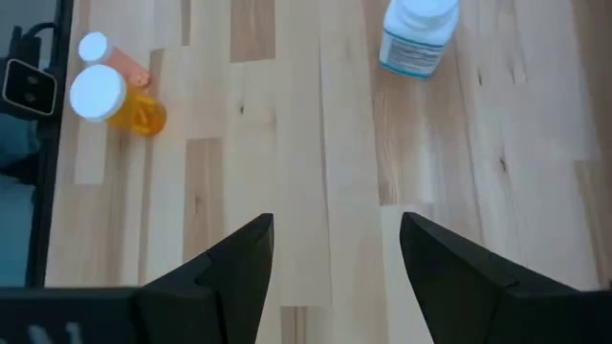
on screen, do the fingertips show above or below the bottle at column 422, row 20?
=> In the picture, the fingertips are below the bottle at column 422, row 20.
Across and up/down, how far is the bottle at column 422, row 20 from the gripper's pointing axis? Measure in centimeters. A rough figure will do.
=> To line the gripper up with the bottle at column 422, row 20 in its own frame, it should move 6 cm to the right and 8 cm up.
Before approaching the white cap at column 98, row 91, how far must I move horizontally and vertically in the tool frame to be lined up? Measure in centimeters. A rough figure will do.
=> Go 18 cm to the left and 3 cm up.
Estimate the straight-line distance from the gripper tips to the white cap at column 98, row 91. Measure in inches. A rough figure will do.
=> 9 in in a straight line.
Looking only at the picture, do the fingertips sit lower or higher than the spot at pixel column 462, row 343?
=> In the picture, the fingertips appear higher than the spot at pixel column 462, row 343.
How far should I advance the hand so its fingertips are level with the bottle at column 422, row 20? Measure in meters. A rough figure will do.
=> 0.13 m along the approach axis.
